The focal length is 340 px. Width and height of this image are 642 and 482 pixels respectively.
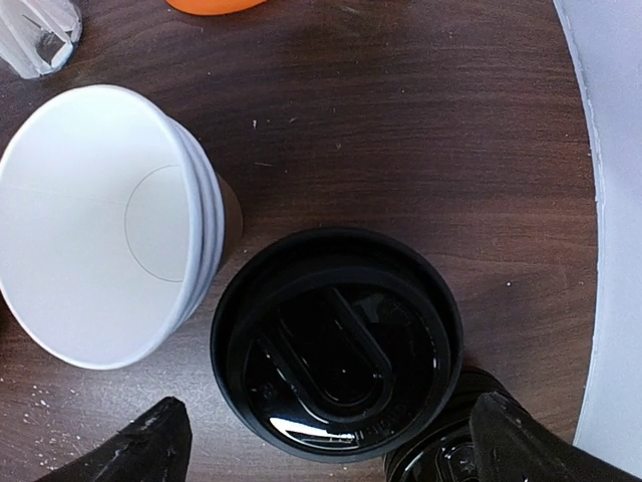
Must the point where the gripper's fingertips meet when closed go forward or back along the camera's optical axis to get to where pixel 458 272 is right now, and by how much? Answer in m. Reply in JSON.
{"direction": "forward", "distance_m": 0.112}

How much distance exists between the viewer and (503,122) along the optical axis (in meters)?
0.20

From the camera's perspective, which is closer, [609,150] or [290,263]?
[290,263]

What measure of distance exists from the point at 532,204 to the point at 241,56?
21.9 cm

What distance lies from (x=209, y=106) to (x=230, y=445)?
0.762 ft

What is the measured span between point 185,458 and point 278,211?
144 millimetres

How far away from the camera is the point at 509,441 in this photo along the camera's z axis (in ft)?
0.23

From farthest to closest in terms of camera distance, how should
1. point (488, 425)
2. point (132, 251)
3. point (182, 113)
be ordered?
point (182, 113) → point (132, 251) → point (488, 425)

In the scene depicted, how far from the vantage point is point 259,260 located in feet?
0.34

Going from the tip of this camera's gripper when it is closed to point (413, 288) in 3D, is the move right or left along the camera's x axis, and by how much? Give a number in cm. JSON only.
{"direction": "right", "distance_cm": 2.4}

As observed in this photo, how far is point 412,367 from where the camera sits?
98 millimetres

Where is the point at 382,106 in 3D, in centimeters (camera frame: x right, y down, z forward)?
(3.5, -8.2, 19.9)

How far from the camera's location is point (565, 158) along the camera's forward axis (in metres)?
0.20

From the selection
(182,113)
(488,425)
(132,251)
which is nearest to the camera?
(488,425)

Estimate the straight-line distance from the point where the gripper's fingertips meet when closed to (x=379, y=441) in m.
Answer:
0.02

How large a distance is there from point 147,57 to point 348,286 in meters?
0.22

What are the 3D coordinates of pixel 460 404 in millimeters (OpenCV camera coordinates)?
(67, 82, 146)

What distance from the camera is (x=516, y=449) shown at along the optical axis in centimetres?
6.5

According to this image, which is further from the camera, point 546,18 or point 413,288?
point 546,18

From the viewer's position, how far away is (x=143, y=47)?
194 millimetres

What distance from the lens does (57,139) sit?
0.278 feet

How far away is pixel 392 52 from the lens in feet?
0.65

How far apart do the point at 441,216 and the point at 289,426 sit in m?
0.15

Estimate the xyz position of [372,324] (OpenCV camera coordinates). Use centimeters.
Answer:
(1.4, 2.5, 9.7)

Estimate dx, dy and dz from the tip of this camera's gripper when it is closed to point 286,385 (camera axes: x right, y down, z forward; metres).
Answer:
(-0.014, -0.010, 0.005)

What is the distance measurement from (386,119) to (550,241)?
142 mm
